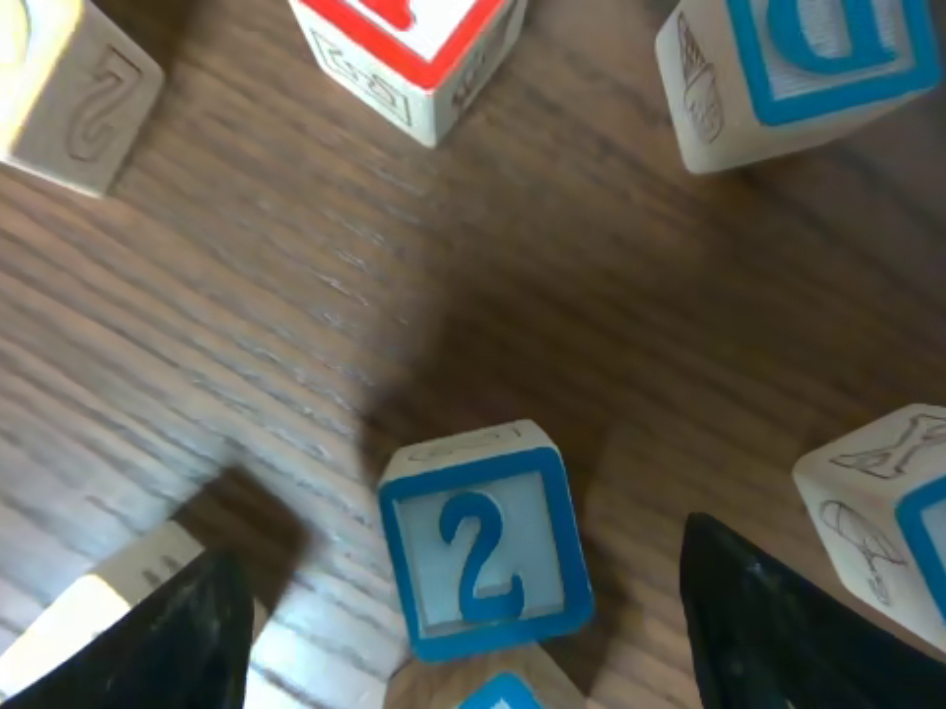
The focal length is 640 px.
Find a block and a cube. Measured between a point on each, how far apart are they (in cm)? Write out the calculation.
Block: at (495, 591), depth ≈ 10.0 cm
Cube: at (783, 69), depth ≈ 9.9 cm
Offset across the image ≈ 9.3 cm
Depth offset = 10.0 - 9.9 = 0.1 cm
Total distance = √(offset across the image² + depth offset²) = √(9.3² + 0.1²) = 9.3 cm
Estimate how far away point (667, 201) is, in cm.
12.9
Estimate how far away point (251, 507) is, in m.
0.130
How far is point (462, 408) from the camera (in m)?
0.129
